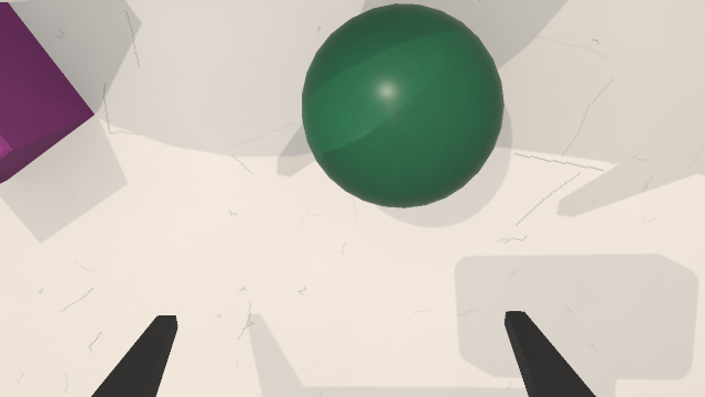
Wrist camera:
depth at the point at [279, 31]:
16.1 cm.
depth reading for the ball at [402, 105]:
11.8 cm.
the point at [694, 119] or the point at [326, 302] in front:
The point at [694, 119].
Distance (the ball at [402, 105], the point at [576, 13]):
6.2 cm.
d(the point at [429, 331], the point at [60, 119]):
12.1 cm.
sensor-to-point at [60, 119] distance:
16.1 cm.
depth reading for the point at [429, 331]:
18.7 cm.
